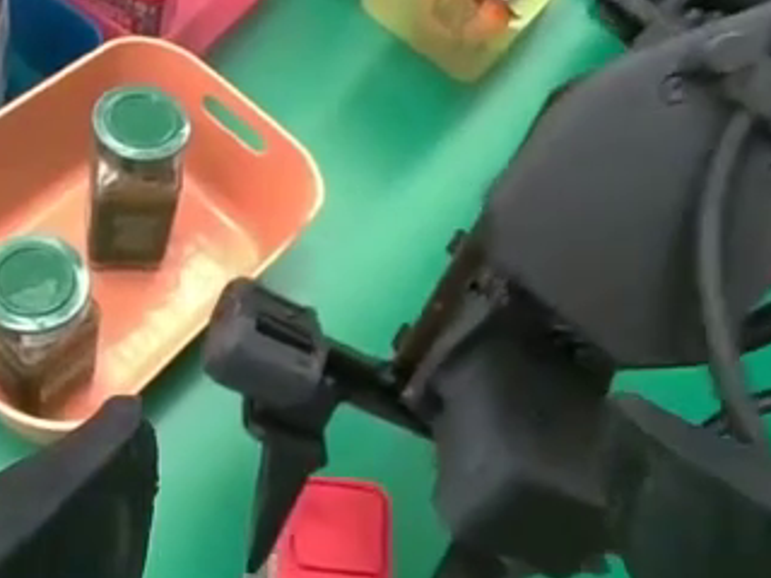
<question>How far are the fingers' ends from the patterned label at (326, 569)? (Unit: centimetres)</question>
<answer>My estimate: 22.6 cm.</answer>
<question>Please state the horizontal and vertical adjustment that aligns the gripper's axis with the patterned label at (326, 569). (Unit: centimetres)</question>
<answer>It's 0.1 cm left and 15.5 cm down.</answer>
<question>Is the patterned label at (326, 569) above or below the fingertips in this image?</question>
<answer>In the image, the patterned label at (326, 569) is below the fingertips.</answer>
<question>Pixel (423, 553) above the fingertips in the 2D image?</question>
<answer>No.</answer>
